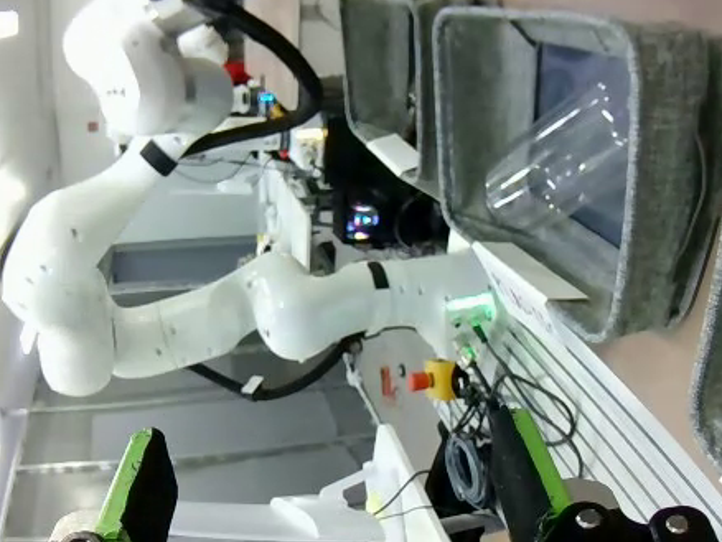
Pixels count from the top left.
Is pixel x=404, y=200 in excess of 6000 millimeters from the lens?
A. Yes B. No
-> B. No
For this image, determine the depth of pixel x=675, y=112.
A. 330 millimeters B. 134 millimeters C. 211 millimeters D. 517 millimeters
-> A. 330 millimeters
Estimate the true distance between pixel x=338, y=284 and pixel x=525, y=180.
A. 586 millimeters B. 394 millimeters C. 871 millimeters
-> B. 394 millimeters
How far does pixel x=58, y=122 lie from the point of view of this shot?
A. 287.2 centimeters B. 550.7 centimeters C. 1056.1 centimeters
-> B. 550.7 centimeters
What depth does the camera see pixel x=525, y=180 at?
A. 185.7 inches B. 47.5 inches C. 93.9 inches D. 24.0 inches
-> D. 24.0 inches
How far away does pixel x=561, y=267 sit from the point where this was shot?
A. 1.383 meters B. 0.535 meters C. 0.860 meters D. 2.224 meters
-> B. 0.535 meters
